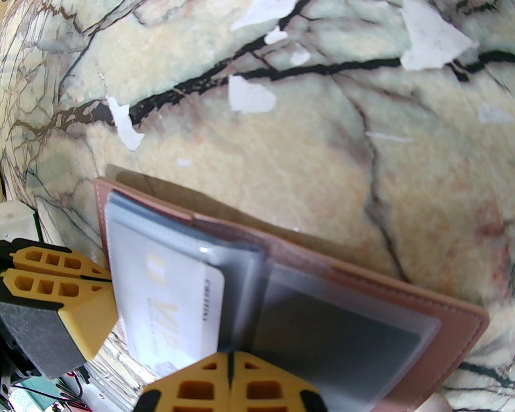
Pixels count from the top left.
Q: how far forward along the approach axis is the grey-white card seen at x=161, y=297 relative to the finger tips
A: Approx. 1.2 cm.
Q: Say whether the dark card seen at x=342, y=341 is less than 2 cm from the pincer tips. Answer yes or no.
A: No.
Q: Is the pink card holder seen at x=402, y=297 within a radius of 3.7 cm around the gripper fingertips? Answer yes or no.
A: No.
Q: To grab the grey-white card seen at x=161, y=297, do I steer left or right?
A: Left.
